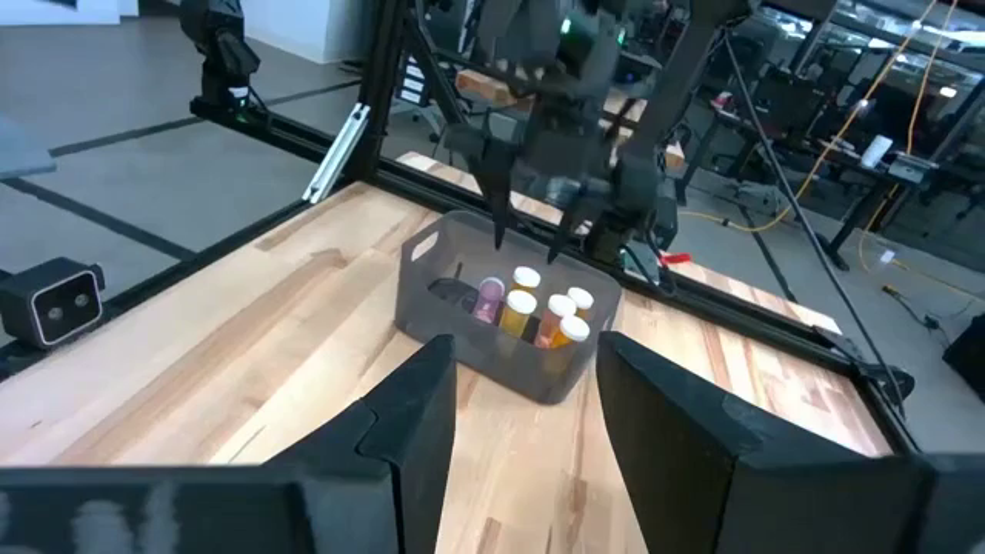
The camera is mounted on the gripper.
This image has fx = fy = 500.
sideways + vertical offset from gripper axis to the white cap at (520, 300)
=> 0.017 metres to the right, 0.126 metres down
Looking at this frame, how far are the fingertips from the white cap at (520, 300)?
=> 0.343 metres
